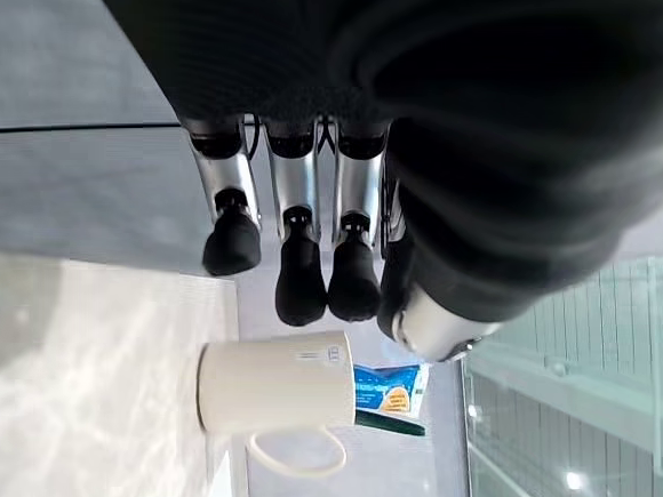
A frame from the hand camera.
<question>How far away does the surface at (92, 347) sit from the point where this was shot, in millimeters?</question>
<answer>Somewhere near 153 millimeters.</answer>
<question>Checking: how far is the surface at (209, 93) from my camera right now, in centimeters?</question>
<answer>About 7.5 centimeters.</answer>
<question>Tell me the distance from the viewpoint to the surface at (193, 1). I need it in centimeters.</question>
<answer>The depth is 5.8 centimeters.</answer>
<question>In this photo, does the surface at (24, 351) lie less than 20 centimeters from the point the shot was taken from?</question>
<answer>yes</answer>
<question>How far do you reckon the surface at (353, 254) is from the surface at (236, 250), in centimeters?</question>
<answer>roughly 4.4 centimeters</answer>
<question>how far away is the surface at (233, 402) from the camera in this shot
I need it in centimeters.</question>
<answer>Close to 30.7 centimeters.</answer>
